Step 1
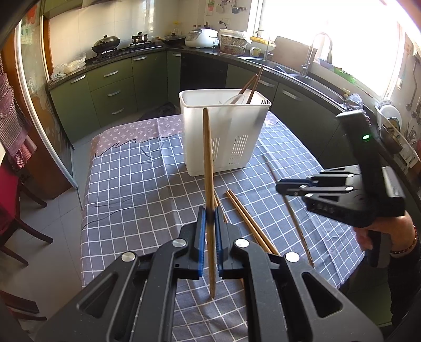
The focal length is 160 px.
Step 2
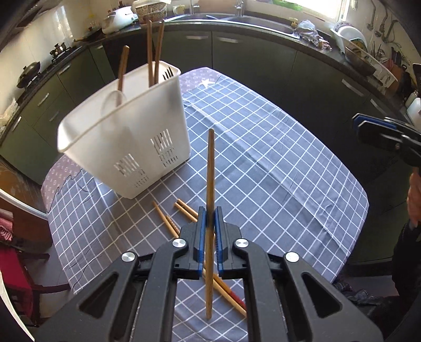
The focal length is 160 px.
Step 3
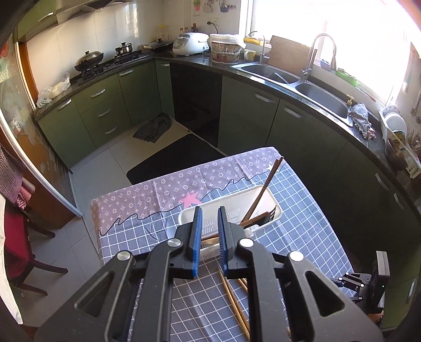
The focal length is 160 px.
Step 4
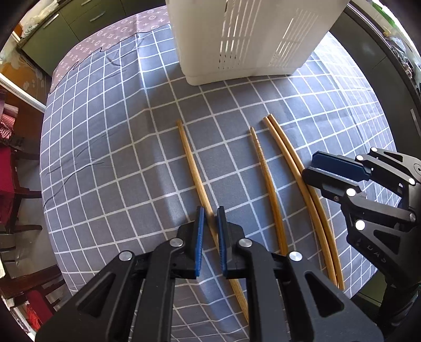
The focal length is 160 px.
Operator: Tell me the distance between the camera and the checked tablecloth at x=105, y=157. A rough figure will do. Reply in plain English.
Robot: The distance between the camera and the checked tablecloth at x=105, y=157 comes out to 134 millimeters.
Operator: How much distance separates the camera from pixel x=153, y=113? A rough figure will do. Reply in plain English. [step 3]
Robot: The scene depth at pixel x=153, y=113 is 1737 millimeters.
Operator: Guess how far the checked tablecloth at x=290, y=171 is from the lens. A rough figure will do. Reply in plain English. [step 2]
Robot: The distance between the lens and the checked tablecloth at x=290, y=171 is 261 millimeters.
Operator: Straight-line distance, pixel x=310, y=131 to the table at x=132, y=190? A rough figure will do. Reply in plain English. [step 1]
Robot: A string stretched from pixel x=310, y=131 to the table at x=132, y=190 would measure 885 millimeters.
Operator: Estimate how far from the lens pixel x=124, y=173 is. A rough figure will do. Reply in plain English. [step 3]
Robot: Pixel x=124, y=173 sits 1346 millimeters from the camera.
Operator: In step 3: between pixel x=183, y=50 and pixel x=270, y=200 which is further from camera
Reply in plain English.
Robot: Seen from the camera, of pixel x=183, y=50 and pixel x=270, y=200 the further one is pixel x=183, y=50.
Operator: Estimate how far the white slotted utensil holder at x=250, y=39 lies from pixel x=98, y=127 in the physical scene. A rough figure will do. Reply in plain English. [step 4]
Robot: Measured in 3D, the distance from pixel x=98, y=127 to the white slotted utensil holder at x=250, y=39 is 166 millimeters.
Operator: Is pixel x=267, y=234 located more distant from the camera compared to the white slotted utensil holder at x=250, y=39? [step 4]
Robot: yes
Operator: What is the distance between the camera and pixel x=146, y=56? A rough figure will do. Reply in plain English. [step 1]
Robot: Pixel x=146, y=56 has a depth from the camera of 1254 millimeters.
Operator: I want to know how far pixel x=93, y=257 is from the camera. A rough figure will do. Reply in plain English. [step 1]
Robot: The camera is separated from pixel x=93, y=257 by 197 millimeters.
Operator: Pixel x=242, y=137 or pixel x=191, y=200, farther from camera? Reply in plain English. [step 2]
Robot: Between pixel x=242, y=137 and pixel x=191, y=200, the more distant from the lens is pixel x=242, y=137.
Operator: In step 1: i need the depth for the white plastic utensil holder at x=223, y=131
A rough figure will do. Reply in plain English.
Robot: Measured from the camera, the white plastic utensil holder at x=223, y=131 is 254 millimeters away.
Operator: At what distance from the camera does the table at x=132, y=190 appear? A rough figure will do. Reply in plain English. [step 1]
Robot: The estimated depth of the table at x=132, y=190 from the camera is 296 millimeters.
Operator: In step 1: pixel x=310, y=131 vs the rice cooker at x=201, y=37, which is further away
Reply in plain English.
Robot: Comparing pixel x=310, y=131 with the rice cooker at x=201, y=37, the object at greater depth is the rice cooker at x=201, y=37.
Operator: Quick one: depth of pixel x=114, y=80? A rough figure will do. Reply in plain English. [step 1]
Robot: Pixel x=114, y=80 sits 1205 millimeters from the camera.
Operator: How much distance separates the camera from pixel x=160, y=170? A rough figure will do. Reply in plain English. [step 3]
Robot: Along the camera's viewing axis, pixel x=160, y=170 is 1375 millimeters out.
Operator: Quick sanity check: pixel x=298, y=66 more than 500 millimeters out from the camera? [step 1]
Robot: yes
